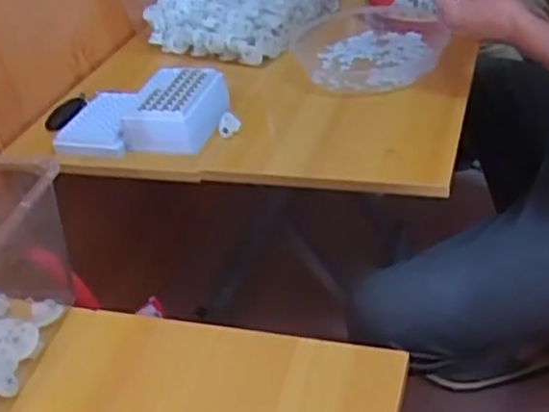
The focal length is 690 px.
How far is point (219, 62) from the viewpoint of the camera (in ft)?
3.56

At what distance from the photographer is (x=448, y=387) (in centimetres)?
111.4

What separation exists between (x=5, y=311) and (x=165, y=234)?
0.59m

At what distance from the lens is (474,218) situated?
164.4 centimetres

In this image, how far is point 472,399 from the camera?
111.0 cm

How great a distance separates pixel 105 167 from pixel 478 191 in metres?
1.04

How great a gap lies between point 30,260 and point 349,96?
18.30 inches

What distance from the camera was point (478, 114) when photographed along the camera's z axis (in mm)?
1480

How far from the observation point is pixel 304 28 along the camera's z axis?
108.4 cm

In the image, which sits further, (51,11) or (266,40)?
(51,11)

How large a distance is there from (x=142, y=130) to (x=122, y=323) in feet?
0.99

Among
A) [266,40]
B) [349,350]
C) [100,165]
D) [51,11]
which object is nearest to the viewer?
[349,350]

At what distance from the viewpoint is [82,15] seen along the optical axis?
1185mm

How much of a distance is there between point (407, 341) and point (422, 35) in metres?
0.51

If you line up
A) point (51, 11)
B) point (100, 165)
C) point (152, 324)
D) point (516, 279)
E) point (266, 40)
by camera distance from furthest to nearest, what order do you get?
1. point (51, 11)
2. point (266, 40)
3. point (100, 165)
4. point (516, 279)
5. point (152, 324)

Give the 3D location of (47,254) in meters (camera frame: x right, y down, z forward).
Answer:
(-0.280, 0.060, 0.864)

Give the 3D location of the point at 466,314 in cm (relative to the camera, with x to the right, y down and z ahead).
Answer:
(22.3, 12.5, 78.5)

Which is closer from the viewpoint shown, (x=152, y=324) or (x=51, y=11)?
(x=152, y=324)

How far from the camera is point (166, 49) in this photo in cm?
114.8

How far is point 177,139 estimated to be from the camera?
2.856 feet

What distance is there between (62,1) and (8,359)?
2.439ft

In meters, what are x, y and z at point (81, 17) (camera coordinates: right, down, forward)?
(-0.329, -0.320, 1.186)

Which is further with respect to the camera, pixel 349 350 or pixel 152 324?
pixel 152 324
